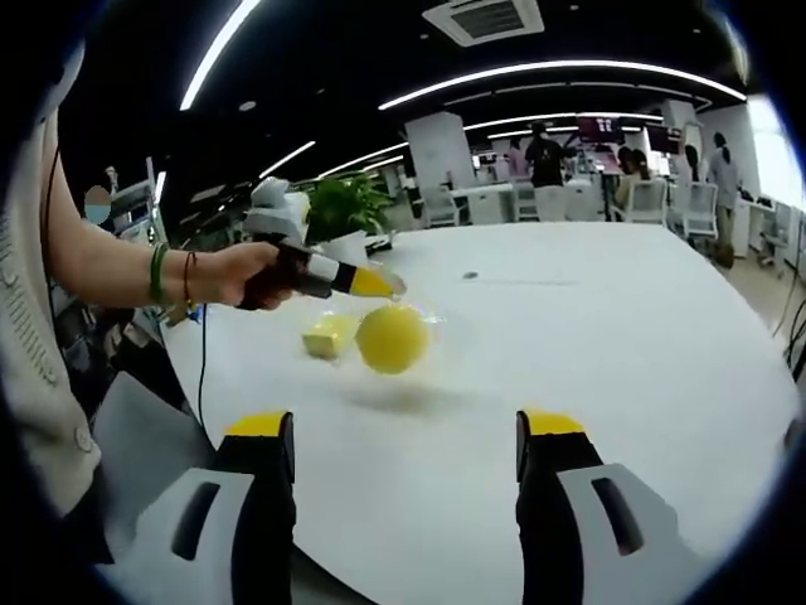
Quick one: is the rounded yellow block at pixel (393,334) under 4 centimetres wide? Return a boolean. False
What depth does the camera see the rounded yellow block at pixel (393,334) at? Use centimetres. 28.9 centimetres.
